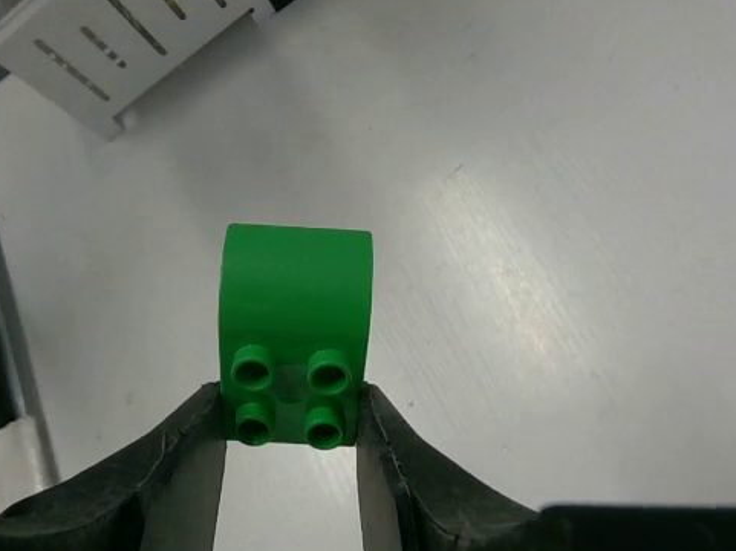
Operator: Planning a pinch grasp on the green brick: how wide is it, in millimetres? Leave out the unit.
Robot: 32
Operator: From this vantage point, how far off is the green brick, in millimetres? Leave out the unit.
Robot: 127
